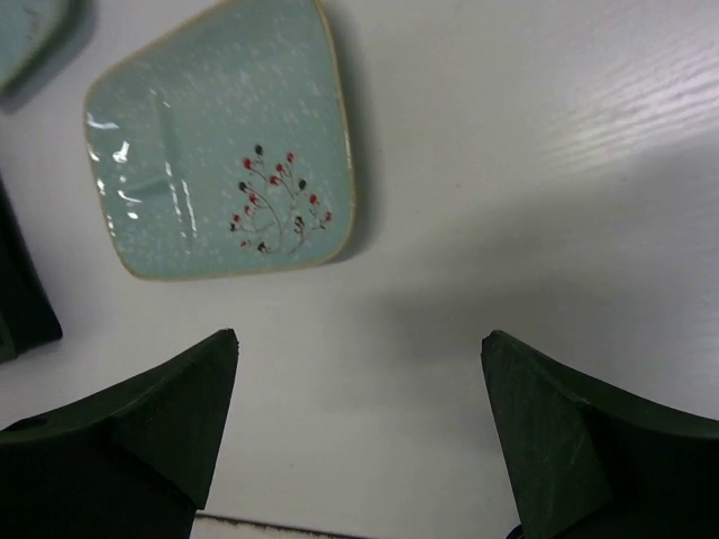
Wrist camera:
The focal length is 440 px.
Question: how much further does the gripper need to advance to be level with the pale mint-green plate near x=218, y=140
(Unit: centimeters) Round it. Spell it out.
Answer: sixteen centimetres

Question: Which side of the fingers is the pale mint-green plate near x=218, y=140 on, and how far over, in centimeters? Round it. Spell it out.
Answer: left by nine centimetres

